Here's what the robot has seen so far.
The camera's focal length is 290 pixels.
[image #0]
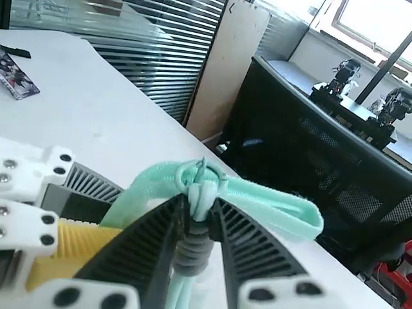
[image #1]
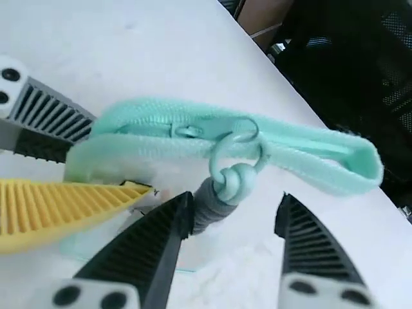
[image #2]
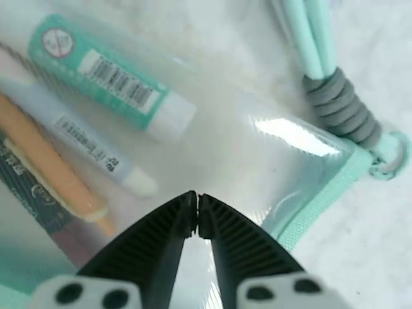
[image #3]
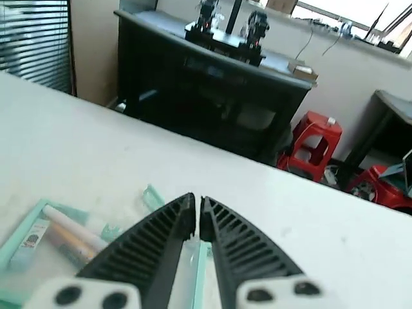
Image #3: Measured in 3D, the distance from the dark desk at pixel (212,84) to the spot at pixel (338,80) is 198.3 centimetres.
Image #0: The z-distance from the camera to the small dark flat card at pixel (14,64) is 51.0 centimetres.
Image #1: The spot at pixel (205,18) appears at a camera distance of 51.6 centimetres.
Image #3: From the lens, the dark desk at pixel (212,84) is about 69.5 centimetres away.
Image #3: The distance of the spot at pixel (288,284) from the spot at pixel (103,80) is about 177.6 centimetres.
